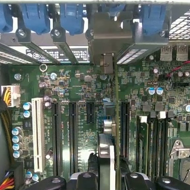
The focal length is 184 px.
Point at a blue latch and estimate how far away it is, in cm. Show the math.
Pixel: (37, 16)
Edge pixels: (24, 20), (47, 14)
Size in the image = sqrt((47 - 24)^2 + (20 - 14)^2) = 24 px
Physical size ≈ 1.2 cm
Depth = focal length * physical size / size in the image = 184 * 1.2 / 24 = 9.2 cm
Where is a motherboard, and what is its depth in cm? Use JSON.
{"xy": [172, 84], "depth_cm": 21.7}
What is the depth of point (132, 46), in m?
0.113
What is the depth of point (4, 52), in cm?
13.4
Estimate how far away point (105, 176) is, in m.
0.132
